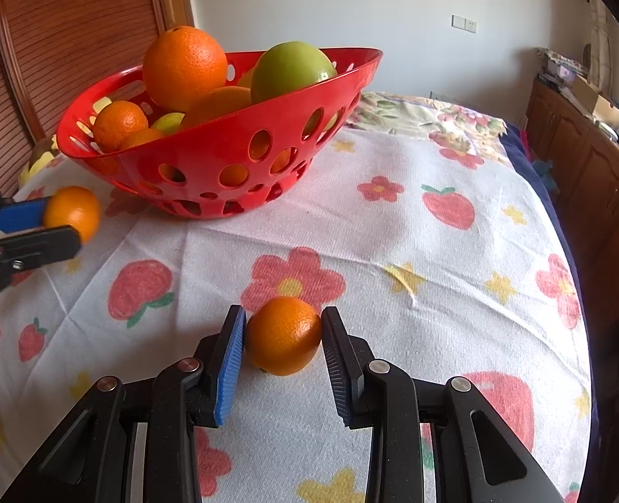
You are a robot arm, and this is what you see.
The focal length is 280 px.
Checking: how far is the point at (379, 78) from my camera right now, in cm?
About 160 cm
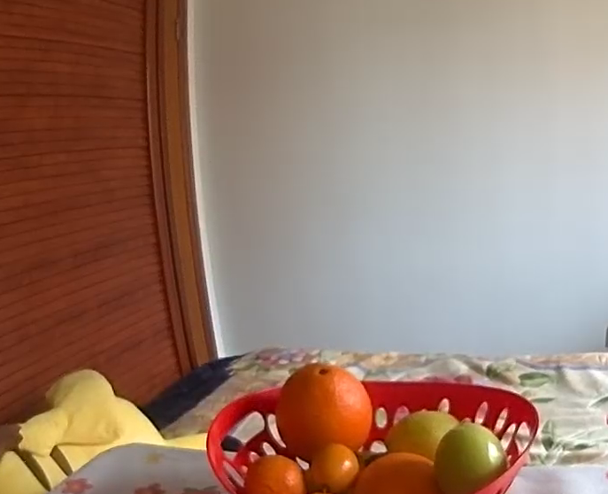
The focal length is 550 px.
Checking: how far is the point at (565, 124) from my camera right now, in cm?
About 187 cm
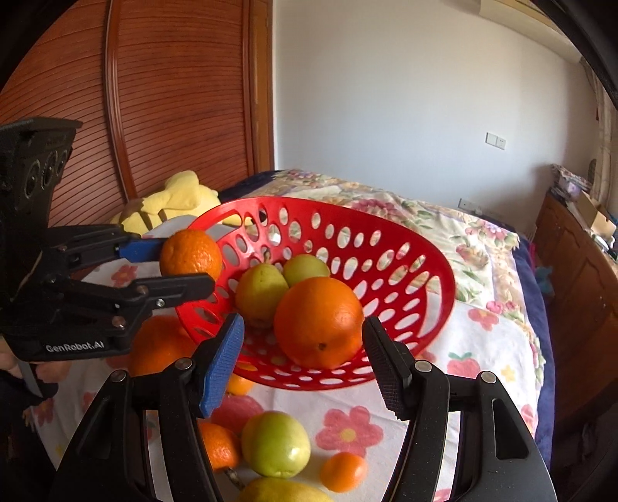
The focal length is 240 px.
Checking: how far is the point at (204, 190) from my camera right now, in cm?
About 68 cm
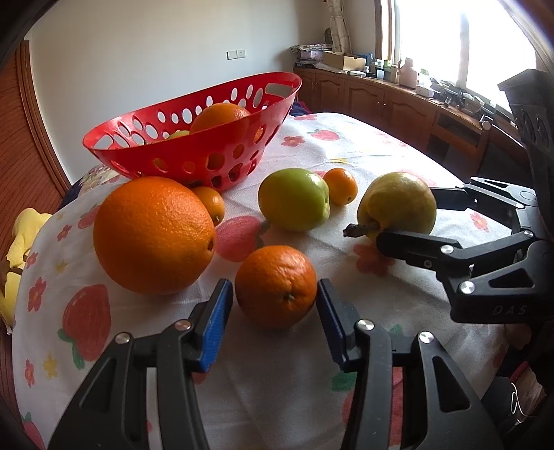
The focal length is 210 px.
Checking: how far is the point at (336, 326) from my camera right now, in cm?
About 8 cm
